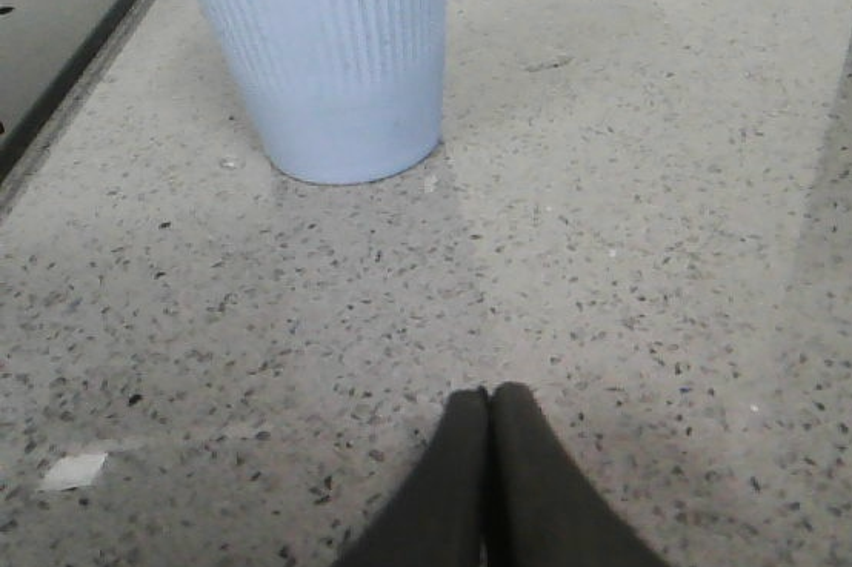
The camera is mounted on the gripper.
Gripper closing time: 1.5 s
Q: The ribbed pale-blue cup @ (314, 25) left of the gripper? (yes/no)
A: yes
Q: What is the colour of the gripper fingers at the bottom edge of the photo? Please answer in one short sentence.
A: The gripper fingers are dark grey.
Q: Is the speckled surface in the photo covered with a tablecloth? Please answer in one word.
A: No.
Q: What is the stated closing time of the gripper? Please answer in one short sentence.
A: The stated closing time of the gripper is 1.5 s.
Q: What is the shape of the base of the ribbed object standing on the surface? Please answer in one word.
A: Round.
